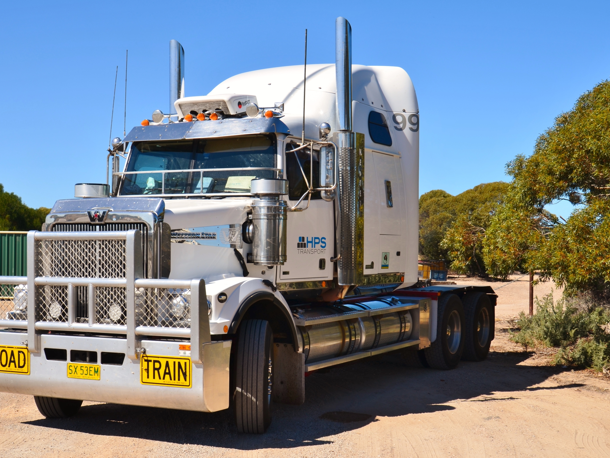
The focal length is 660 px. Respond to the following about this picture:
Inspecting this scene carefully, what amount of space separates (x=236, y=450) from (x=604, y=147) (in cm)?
654

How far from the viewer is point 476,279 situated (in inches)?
1273

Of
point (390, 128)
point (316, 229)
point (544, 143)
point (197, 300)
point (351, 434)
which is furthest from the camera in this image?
point (544, 143)

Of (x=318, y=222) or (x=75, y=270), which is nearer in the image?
(x=75, y=270)

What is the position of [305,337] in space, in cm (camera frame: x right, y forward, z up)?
(1, 745, -123)

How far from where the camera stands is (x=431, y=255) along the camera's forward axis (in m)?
36.3

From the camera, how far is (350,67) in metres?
8.29

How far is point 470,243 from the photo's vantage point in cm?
1673

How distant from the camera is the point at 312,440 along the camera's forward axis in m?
6.26

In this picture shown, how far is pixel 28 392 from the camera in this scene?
19.9 feet

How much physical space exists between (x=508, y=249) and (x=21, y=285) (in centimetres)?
952

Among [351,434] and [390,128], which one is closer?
[351,434]

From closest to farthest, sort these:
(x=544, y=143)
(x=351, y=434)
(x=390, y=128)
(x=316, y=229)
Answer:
(x=351, y=434) < (x=316, y=229) < (x=390, y=128) < (x=544, y=143)

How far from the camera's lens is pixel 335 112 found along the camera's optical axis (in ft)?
27.4

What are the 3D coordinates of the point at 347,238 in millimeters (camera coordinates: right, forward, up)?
(540, 8316, -121)

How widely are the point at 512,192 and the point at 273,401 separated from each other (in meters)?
8.84

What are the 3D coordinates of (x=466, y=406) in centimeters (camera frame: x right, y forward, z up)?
(194, 789, -213)

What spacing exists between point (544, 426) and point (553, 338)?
6308mm

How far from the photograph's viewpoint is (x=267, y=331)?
252 inches

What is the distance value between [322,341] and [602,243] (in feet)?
13.5

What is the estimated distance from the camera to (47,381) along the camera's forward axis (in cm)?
592

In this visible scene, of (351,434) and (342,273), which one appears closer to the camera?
(351,434)

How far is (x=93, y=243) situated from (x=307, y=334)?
105 inches
